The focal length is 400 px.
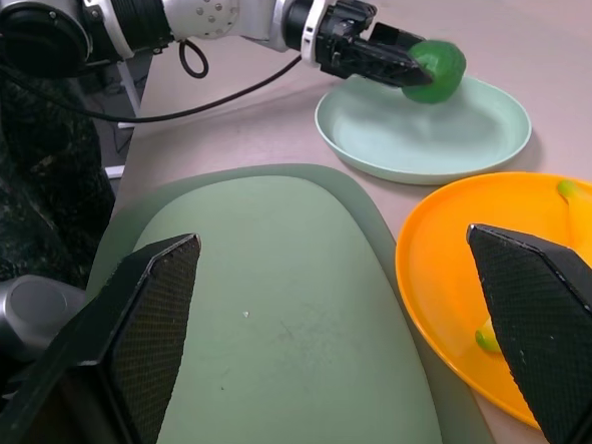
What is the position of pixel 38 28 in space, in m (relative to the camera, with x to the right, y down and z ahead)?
(-0.194, -0.146, 0.293)

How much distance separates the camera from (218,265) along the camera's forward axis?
27.2 cm

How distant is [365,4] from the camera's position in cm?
34.0

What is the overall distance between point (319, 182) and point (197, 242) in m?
0.235

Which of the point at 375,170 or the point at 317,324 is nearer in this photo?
the point at 317,324

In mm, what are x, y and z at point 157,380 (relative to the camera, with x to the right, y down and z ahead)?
(-26, 29, 73)

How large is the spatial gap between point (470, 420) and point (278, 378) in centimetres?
9.7

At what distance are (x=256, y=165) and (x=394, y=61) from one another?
146 mm

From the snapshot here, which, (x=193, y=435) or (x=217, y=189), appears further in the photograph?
(x=217, y=189)

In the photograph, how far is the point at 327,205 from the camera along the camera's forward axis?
1.007 feet

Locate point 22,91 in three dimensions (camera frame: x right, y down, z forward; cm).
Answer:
(-38.9, -18.6, 55.5)

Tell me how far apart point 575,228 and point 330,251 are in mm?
164

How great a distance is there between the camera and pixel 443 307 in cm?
23.0

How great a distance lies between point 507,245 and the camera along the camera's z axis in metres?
0.085

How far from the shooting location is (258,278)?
26.2 centimetres

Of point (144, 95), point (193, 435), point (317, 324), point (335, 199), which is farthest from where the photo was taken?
point (144, 95)

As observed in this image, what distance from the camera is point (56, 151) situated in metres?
0.639

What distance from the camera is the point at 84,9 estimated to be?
0.312 meters

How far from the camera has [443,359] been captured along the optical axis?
0.644 feet

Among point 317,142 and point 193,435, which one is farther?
point 317,142

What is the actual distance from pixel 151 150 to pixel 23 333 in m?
0.204

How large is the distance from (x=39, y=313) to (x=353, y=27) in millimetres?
387

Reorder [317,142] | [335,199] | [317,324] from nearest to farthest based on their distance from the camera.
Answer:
[317,324] < [335,199] < [317,142]
